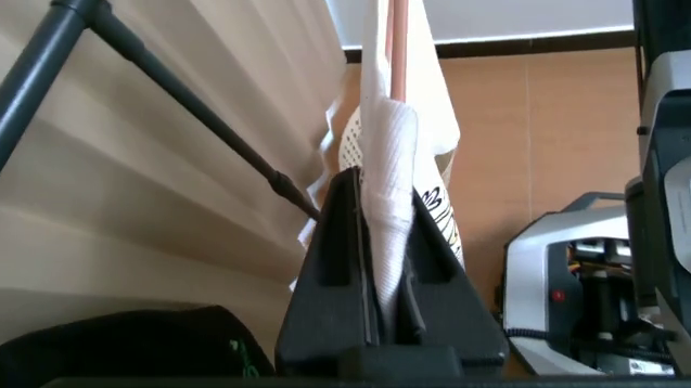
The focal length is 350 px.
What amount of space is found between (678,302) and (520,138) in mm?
1090

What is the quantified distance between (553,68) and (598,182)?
1.654 ft

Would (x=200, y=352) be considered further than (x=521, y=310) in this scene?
No

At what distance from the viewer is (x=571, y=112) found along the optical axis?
129.6 centimetres

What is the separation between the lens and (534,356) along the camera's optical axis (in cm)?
85.2

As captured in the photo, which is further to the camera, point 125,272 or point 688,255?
point 125,272

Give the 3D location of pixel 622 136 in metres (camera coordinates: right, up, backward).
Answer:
(0.956, 0.201, -1.213)

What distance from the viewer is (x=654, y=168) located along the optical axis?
383 mm

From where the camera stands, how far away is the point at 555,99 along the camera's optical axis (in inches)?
52.49

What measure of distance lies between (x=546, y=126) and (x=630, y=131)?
262mm

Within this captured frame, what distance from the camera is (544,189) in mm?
1216

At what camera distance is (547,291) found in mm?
886

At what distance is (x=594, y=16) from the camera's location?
1279 mm

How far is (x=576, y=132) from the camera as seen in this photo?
1261 millimetres

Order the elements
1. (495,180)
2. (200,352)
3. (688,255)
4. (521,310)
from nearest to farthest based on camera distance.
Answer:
(688,255) < (200,352) < (521,310) < (495,180)

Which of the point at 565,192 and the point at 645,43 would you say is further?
the point at 565,192

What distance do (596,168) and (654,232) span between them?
3.237ft

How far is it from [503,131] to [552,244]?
1.830 ft

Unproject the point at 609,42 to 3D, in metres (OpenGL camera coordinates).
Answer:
(0.993, 0.571, -1.324)

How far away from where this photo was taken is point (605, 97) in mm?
1285

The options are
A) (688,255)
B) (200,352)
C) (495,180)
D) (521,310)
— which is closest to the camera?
(688,255)

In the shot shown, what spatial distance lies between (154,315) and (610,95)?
5.137 feet

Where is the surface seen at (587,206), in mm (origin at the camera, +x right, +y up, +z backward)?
(662, -34, -961)
